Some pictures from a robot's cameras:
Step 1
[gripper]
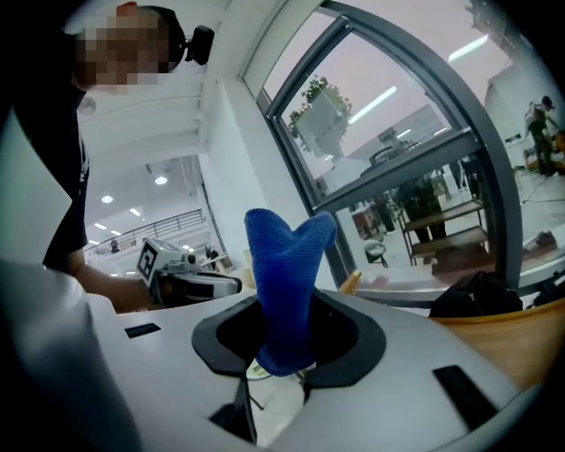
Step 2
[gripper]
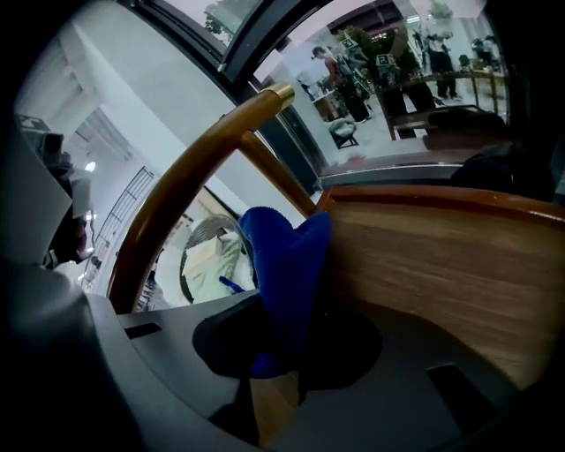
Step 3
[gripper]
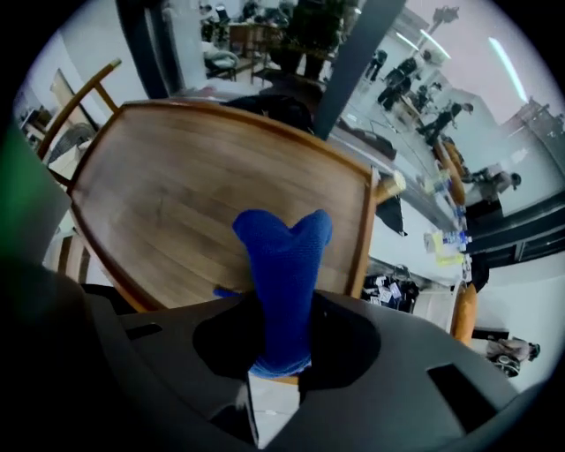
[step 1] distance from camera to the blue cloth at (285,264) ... 3 inches
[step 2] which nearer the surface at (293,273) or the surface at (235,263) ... The surface at (293,273)
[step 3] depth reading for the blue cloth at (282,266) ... 3 inches
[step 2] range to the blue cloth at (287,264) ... 3 inches
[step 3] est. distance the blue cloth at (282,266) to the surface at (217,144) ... 7 inches
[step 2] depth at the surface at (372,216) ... 4 inches
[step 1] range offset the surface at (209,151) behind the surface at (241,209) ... 20 inches
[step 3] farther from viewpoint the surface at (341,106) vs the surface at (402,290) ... The surface at (402,290)
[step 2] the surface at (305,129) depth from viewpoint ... 23 inches
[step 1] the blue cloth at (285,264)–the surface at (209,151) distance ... 86 inches
